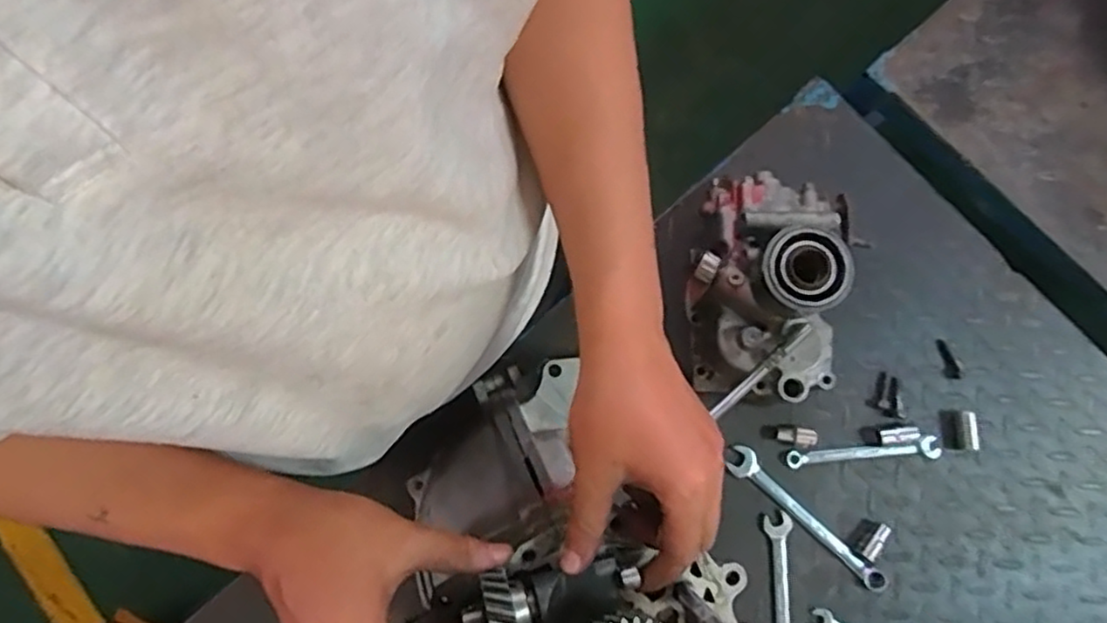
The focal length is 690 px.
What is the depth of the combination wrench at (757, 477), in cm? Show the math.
Opposite edges: (727, 449), (880, 592)
Real size parallel to the image plane ≈ 21.6 cm
Size in pixels = √((880 − 727)² + (592 − 449)²) = 209 px
Depth = focal length × real size ÷ size in pixels = 690 × 21.6 ÷ 209 = 71.3 cm
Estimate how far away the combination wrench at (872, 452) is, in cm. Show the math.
Opposite edges: (785, 458), (939, 446)
Real size parallel to the image plane ≈ 15.9 cm
Size in pixels = √((939 − 785)² + (458 − 446)²) = 154 px
Depth = focal length × real size ÷ size in pixels = 690 × 15.9 ÷ 154 = 71.2 cm
